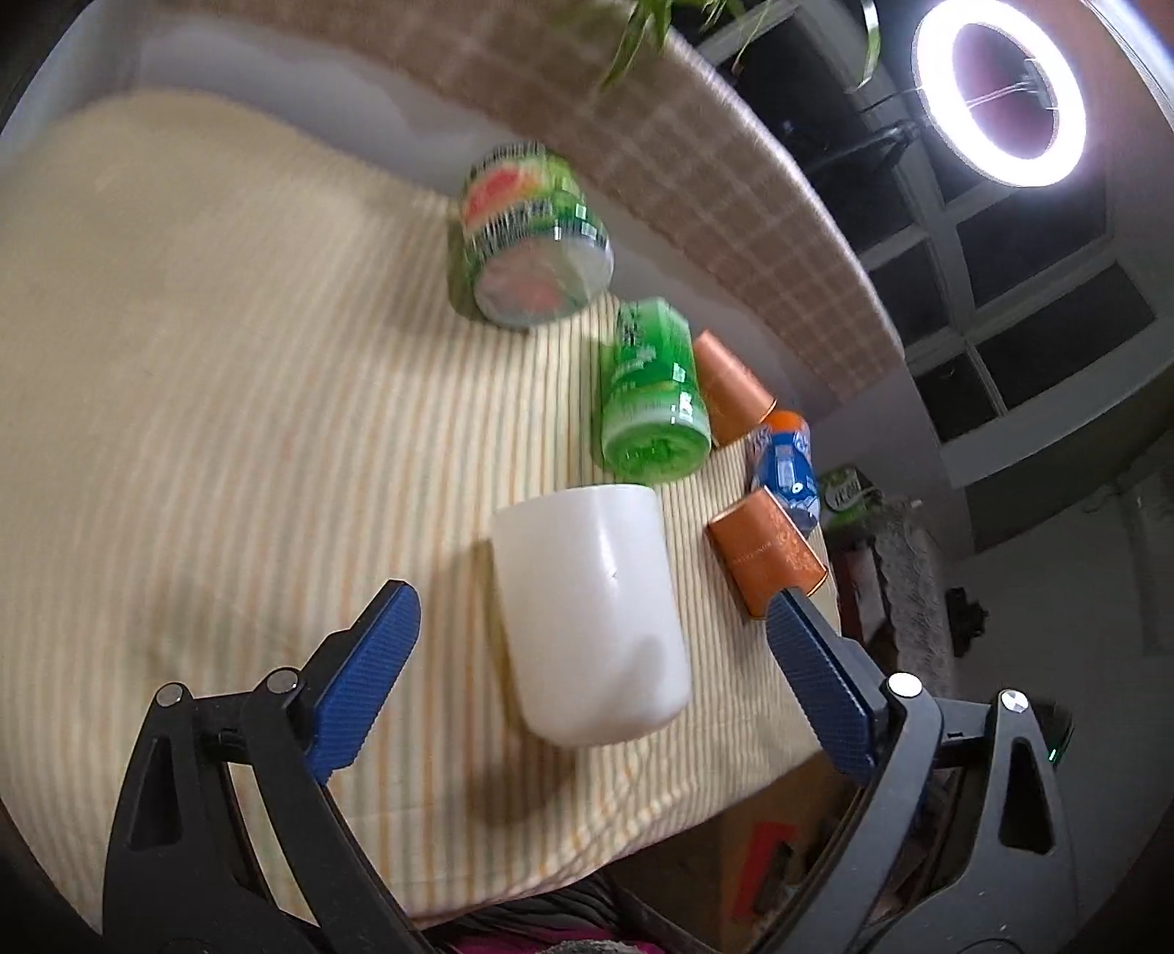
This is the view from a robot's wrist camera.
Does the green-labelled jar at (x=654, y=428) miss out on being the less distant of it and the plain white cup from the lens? Yes.
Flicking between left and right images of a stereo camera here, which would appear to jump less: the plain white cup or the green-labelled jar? The green-labelled jar.
